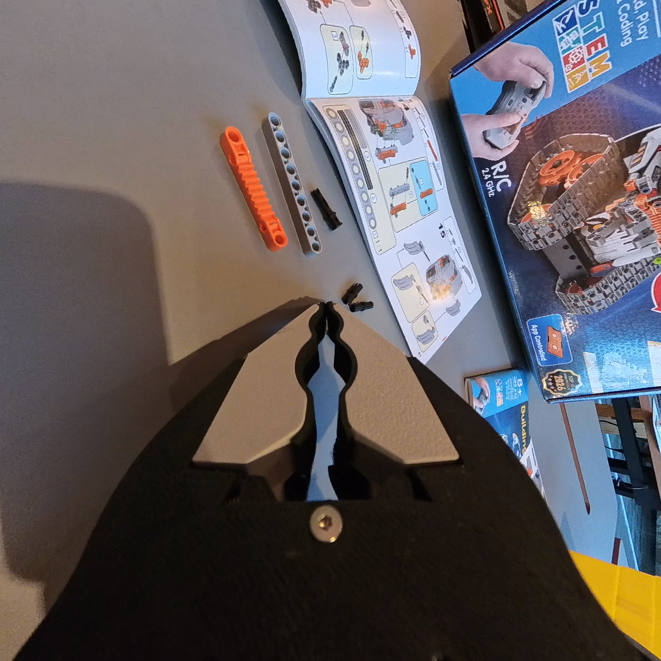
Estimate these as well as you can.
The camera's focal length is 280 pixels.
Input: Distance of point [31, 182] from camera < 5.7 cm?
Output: no
